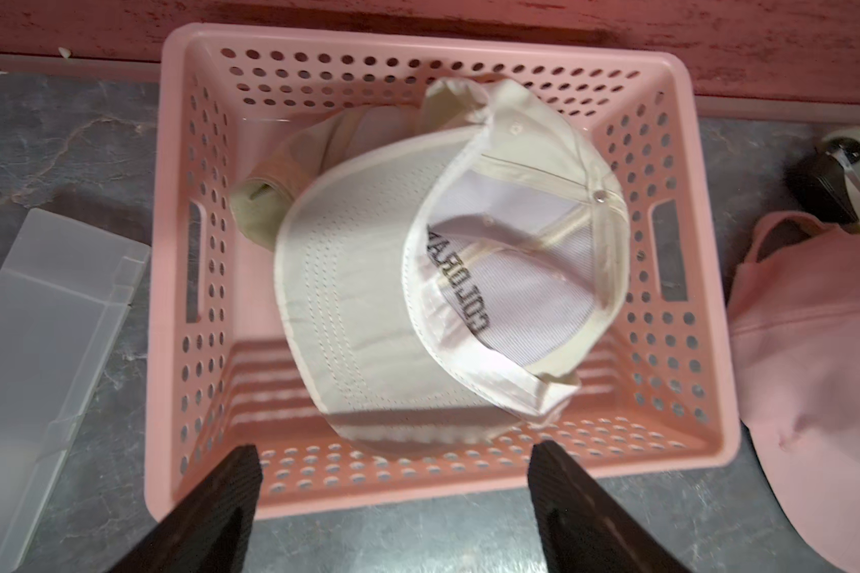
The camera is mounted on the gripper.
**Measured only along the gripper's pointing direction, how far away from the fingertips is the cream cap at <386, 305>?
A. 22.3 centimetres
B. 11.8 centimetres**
B

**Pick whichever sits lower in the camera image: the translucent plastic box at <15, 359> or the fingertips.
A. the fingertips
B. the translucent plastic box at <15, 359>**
A

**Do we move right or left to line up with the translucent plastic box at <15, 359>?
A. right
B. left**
B

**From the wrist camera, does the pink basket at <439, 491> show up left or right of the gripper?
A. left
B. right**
B

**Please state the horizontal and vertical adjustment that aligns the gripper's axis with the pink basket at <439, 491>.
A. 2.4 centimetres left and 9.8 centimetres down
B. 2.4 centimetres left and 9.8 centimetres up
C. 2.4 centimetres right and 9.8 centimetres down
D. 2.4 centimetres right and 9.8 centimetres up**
C

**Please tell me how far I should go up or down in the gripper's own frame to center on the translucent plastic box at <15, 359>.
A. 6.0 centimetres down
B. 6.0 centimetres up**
A

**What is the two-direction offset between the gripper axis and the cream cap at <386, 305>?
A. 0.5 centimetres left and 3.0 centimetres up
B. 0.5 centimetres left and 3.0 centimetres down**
B

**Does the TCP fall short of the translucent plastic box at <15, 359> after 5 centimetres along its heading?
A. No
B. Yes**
B

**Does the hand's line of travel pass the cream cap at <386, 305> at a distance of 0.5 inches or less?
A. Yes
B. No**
B

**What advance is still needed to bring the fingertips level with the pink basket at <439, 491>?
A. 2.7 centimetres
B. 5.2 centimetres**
B

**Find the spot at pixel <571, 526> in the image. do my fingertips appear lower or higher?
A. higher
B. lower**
A

